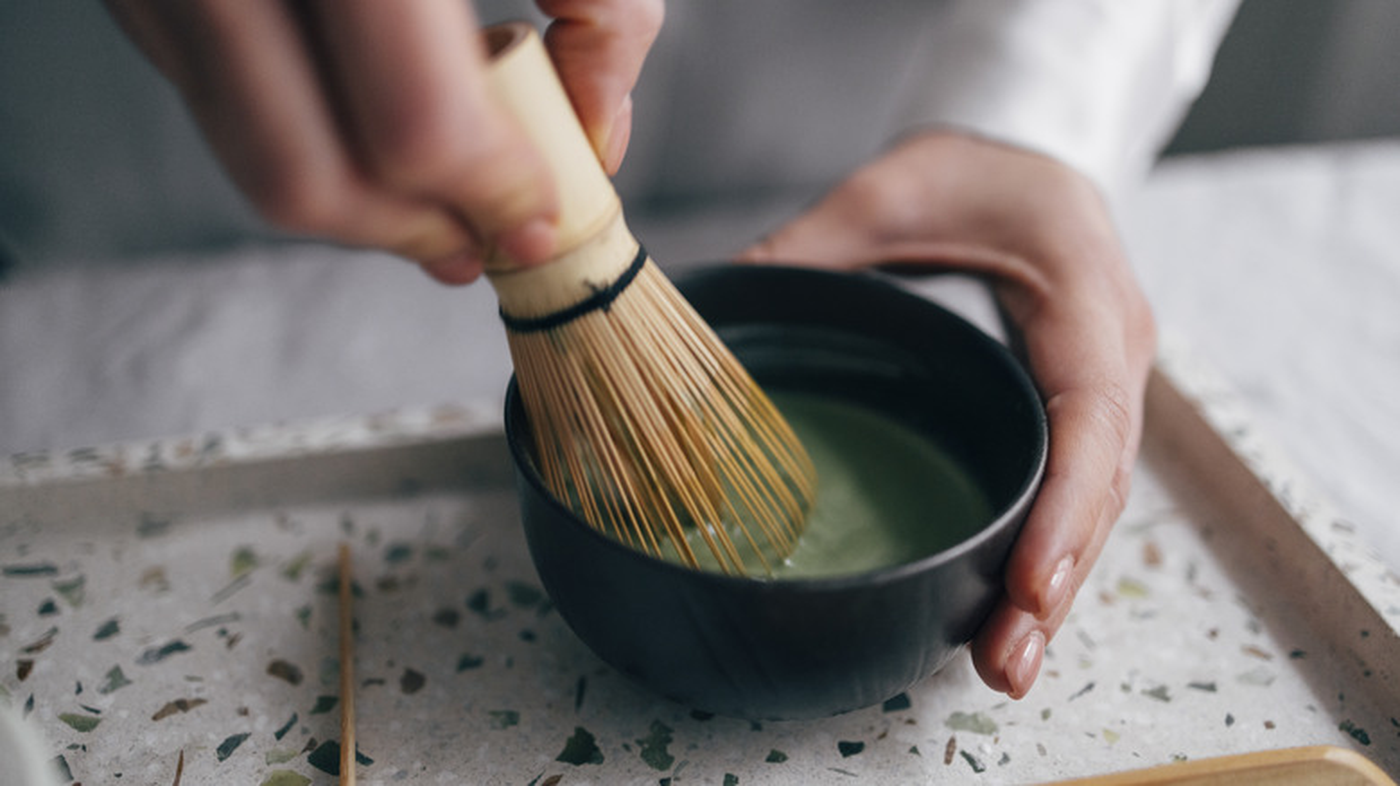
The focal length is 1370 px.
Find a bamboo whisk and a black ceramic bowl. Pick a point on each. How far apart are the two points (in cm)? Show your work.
Bamboo whisk: at (632, 363), depth ~ 26.1 cm
Black ceramic bowl: at (840, 611), depth ~ 24.1 cm
Offset in the image plane ~ 5.8 cm
Depth offset = 26.1 - 24.1 = 2.0 cm
Straight-line distance = sqrt(offset in the image plane**2 + depth offset**2) = sqrt(5.8**2 + 2.0**2) = 6.1 cm
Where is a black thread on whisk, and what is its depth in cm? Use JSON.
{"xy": [582, 305], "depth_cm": 25.1}
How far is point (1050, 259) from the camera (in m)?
0.363
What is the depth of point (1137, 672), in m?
0.301
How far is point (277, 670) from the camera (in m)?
0.300
